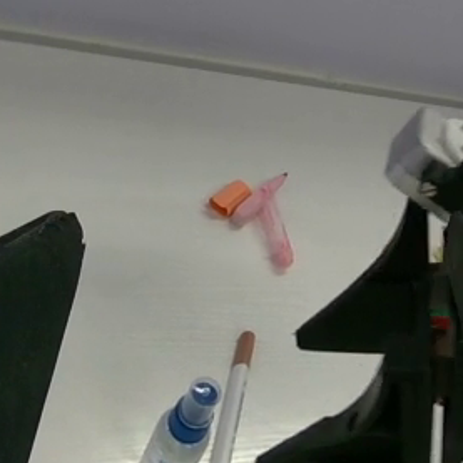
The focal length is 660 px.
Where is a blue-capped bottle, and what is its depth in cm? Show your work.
Pixel: (176, 447)
Endpoints: (154, 430), (202, 454)
Apparent size = √((202 - 154)² + (454 - 430)²) = 54 px
True size ≈ 3.0 cm
Depth = focal length × true size / apparent size = 660 × 3.0 / 54 = 36.7 cm
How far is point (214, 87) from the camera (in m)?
0.731
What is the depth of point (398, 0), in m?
0.788
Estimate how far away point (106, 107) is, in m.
0.650
